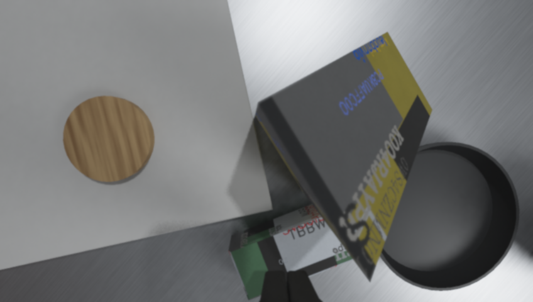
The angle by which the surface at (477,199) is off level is 0 deg.
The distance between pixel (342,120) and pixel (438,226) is 0.11 meters.
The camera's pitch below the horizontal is 85 deg.
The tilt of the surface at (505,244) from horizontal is 84 deg.
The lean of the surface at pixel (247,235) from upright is 0 deg.
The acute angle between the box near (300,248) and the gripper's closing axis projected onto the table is 21 deg.
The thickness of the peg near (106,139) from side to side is 0.04 meters.
